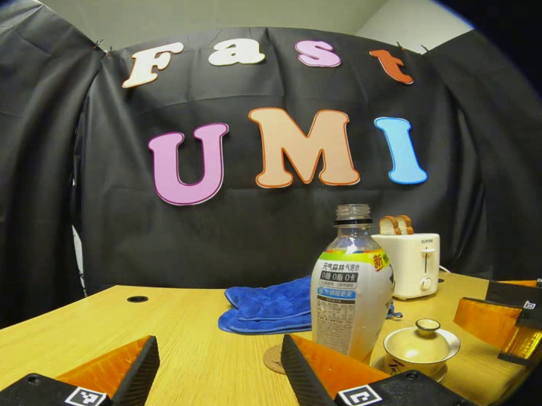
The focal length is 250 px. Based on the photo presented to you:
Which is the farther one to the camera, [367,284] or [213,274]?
[213,274]

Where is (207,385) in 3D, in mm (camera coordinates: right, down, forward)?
(-58, 224, 185)

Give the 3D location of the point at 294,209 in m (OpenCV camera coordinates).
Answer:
(0.074, 0.021, 0.764)

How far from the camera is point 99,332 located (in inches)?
10.84

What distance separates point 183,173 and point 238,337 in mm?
604

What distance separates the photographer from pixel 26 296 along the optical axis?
41.0 centimetres

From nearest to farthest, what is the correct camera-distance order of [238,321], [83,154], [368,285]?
[368,285], [238,321], [83,154]

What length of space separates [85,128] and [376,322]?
39.42 inches

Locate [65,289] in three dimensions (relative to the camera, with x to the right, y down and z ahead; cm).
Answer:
(-66.7, 30.8, 53.3)

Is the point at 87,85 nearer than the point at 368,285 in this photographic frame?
No

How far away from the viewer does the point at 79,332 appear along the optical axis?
0.847 ft

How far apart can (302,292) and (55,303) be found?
0.78m

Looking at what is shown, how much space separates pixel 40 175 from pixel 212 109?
659 mm

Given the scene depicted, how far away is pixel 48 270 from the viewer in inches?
19.49

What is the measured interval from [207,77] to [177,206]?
0.61 m

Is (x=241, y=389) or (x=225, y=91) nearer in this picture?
(x=241, y=389)

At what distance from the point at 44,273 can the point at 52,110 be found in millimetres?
680

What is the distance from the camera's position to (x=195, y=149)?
76.9cm

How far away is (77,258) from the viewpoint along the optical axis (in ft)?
1.97

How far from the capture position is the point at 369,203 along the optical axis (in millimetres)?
784

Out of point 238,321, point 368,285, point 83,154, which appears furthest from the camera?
point 83,154

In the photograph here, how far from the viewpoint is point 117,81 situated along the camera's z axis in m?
0.75

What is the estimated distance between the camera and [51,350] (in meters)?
0.17
